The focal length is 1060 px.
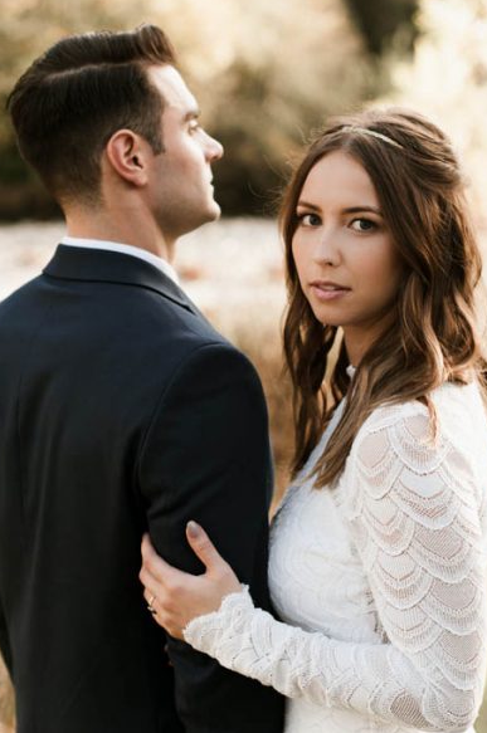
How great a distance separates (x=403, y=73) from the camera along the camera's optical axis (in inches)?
319

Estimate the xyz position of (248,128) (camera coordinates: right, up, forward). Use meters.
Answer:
(0.11, 4.88, 21.44)

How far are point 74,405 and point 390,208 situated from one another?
60 cm

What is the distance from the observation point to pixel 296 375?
7.08 feet

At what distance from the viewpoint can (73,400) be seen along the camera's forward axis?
167 cm

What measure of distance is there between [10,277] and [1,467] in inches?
545

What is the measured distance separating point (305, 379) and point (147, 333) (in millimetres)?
554

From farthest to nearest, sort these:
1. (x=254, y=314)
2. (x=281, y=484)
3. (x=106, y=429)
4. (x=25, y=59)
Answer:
(x=25, y=59)
(x=254, y=314)
(x=281, y=484)
(x=106, y=429)

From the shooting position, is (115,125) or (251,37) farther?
(251,37)

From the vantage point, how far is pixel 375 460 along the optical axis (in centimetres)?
156

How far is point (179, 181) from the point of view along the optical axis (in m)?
1.87

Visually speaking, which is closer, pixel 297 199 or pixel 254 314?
pixel 297 199

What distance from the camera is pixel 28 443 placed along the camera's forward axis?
5.79ft

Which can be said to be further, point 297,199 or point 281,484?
point 281,484

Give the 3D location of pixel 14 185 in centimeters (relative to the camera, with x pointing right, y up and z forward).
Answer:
(-451, 356, 2051)

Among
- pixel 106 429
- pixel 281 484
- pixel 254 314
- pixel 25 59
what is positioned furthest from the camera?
pixel 25 59

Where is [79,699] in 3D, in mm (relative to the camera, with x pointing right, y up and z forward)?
(-269, -545, 1772)

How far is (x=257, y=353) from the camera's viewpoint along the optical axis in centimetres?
728

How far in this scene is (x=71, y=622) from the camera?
176 centimetres

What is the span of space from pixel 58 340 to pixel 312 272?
44cm

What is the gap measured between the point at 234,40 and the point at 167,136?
19504mm

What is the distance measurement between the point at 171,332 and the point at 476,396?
1.65ft

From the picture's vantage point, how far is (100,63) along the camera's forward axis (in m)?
1.81
